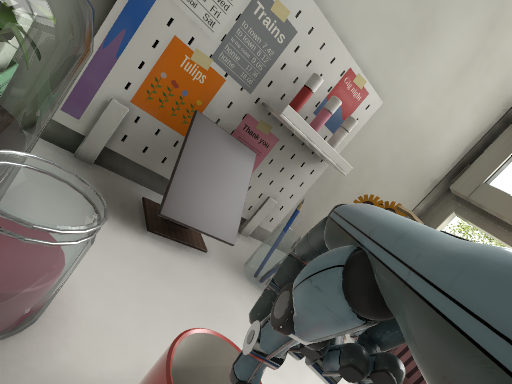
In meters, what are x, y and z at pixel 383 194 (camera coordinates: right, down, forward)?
(0.410, 0.008, 0.930)

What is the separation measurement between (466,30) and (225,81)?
64.7 cm

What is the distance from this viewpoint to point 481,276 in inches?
2.36

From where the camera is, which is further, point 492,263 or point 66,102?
point 66,102

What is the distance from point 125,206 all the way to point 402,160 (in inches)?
30.94

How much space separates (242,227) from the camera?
72.2cm

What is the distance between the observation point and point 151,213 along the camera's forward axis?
1.616 feet

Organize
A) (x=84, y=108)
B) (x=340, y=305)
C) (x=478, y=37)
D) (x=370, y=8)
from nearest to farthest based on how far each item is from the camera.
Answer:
(x=340, y=305) < (x=84, y=108) < (x=370, y=8) < (x=478, y=37)

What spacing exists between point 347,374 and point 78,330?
0.232m

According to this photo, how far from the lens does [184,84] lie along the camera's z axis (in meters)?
0.501

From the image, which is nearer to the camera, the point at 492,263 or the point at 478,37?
the point at 492,263

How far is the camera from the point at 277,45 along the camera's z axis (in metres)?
0.530

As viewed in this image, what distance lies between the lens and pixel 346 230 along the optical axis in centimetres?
12.2

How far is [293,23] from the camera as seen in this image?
0.522 meters

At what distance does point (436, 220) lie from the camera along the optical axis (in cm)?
102.6

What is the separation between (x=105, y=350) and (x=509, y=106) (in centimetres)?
127.2

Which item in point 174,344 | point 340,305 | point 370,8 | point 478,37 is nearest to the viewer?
point 340,305

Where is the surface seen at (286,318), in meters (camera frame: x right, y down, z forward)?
(0.013, 0.055, 0.126)

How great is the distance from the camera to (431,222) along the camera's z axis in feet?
3.395

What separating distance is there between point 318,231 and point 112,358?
21.8 cm

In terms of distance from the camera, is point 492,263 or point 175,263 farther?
point 175,263

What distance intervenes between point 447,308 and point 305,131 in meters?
0.513

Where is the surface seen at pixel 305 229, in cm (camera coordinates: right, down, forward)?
(14.8, 11.2, 86.6)
